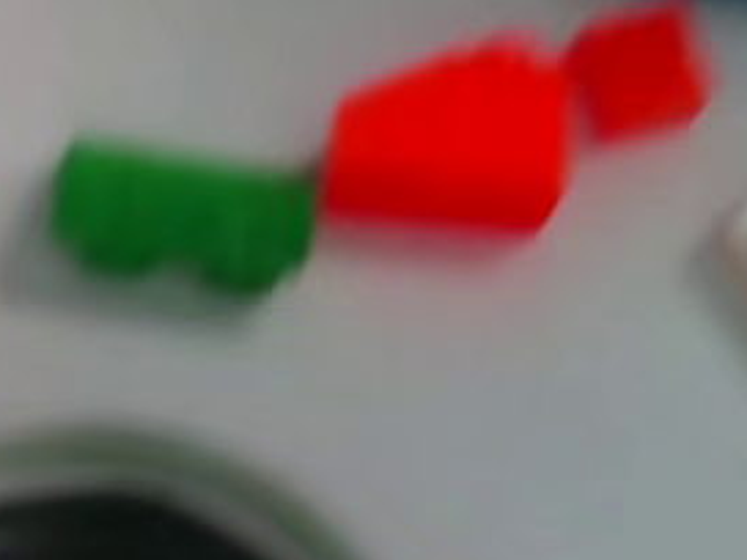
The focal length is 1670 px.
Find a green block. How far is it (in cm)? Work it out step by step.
Location: (138, 212)
Opposite edges: (54, 199), (308, 241)
Apparent size = √((308 − 54)² + (241 − 199)²) = 257 px
Actual size ≈ 3.1 cm
Depth = focal length × actual size ÷ apparent size = 1670 × 3.1 ÷ 257 = 20.1 cm
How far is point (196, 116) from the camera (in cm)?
22.7
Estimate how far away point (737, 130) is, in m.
0.247
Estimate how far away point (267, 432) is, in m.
0.217
